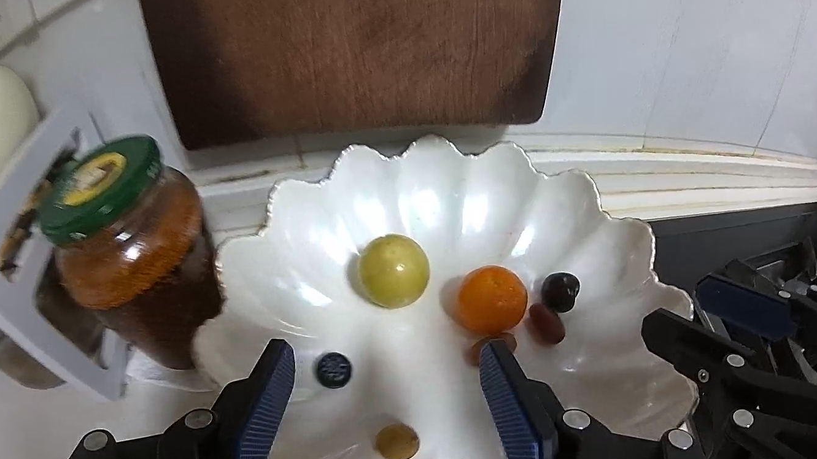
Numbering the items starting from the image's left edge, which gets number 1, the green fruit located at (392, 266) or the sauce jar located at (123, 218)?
the sauce jar
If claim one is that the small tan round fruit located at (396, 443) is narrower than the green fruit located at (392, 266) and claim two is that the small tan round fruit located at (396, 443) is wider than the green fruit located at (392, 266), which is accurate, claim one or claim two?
claim one
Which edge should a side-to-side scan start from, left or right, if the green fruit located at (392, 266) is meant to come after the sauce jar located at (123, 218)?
left
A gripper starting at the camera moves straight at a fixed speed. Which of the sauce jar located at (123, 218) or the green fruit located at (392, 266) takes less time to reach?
the sauce jar
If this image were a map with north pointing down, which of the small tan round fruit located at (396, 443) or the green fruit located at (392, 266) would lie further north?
the small tan round fruit
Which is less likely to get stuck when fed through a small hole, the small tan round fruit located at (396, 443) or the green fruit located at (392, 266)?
the small tan round fruit
